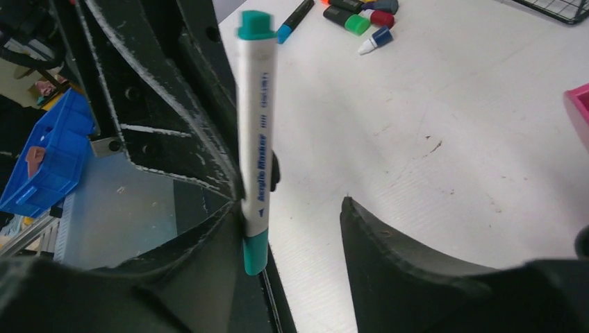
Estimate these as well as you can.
Give me the depth of the spot at (517, 55). I need it in meters. 0.329 metres
Estimate the camera's range to the spot at (501, 139). I need it in meters. 0.301 metres
Of the two, the spot at (169, 165) and the spot at (480, 128), which is closest to the camera? The spot at (169, 165)
Compute the depth of the spot at (74, 98) in camera coordinates. I need it in meters. 0.878 metres
How much distance lies between the spot at (480, 128) and the spot at (74, 98), point to point, in meters? 1.032 metres
If you measured from the camera, would the spot at (255, 289) or the spot at (435, 209) be closer? The spot at (435, 209)
